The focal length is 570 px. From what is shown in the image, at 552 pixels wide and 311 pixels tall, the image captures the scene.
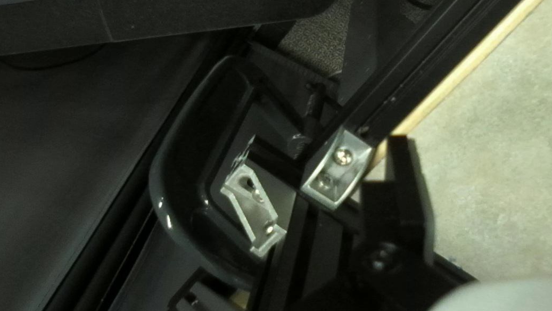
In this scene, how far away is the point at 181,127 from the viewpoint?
12.26 inches

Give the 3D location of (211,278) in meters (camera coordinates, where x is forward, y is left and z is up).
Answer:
(0.323, 0.035, -0.068)

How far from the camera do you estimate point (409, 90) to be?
24.4cm

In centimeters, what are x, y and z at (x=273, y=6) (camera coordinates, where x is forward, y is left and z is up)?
(40.7, 0.1, 10.7)

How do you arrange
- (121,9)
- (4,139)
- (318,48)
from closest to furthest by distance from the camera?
(121,9) → (4,139) → (318,48)

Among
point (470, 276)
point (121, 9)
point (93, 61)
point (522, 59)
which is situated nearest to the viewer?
point (522, 59)

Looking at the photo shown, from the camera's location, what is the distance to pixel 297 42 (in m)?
1.189

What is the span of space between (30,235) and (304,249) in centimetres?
48.3

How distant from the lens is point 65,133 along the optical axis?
758 mm

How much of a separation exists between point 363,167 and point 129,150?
571 mm

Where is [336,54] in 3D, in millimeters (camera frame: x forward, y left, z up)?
(1182, -127, 212)

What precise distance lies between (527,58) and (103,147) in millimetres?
636

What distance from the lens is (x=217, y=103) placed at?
0.348 m

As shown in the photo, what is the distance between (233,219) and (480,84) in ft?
0.455

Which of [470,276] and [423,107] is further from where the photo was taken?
[470,276]

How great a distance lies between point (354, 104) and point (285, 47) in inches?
38.03

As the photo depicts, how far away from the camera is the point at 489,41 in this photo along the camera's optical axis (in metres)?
0.223

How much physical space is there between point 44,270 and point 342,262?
17.91 inches

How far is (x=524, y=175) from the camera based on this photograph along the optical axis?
9.99 inches

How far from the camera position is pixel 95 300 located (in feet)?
1.980

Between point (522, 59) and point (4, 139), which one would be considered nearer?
point (522, 59)

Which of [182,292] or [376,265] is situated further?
[182,292]

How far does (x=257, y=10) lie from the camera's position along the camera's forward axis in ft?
1.354
